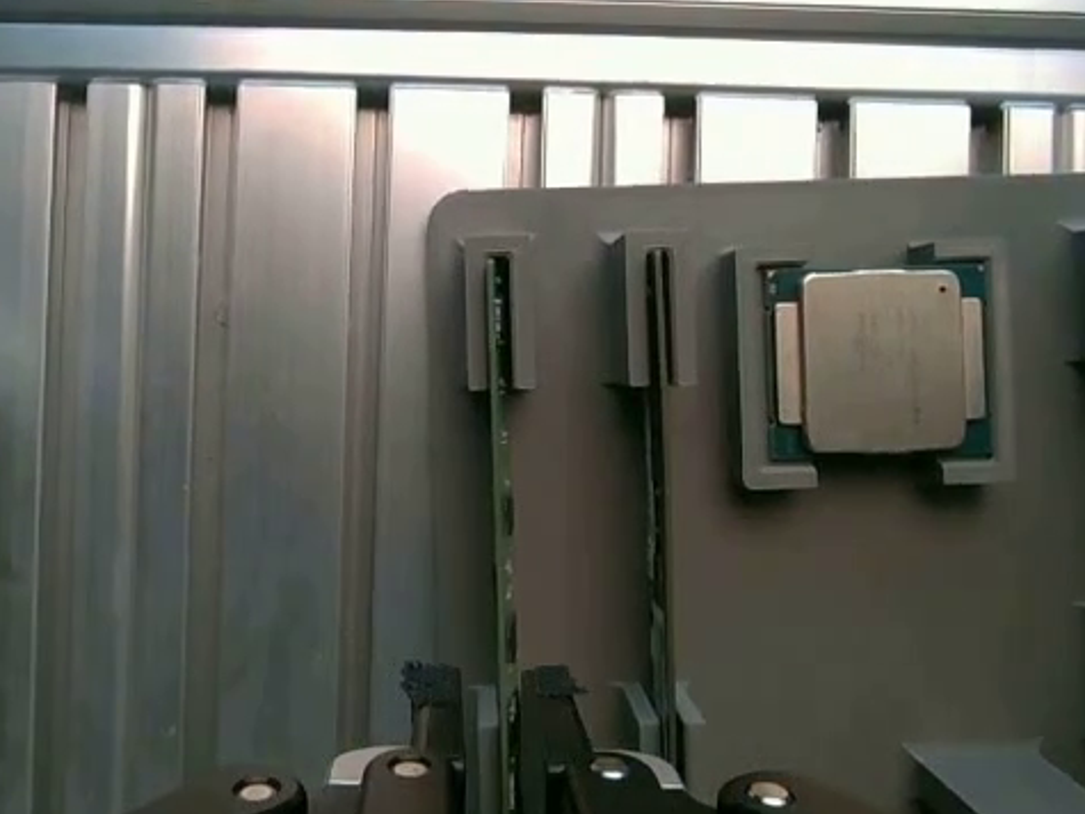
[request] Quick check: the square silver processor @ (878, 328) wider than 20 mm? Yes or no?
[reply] yes
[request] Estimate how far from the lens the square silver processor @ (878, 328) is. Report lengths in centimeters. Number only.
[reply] 21.0
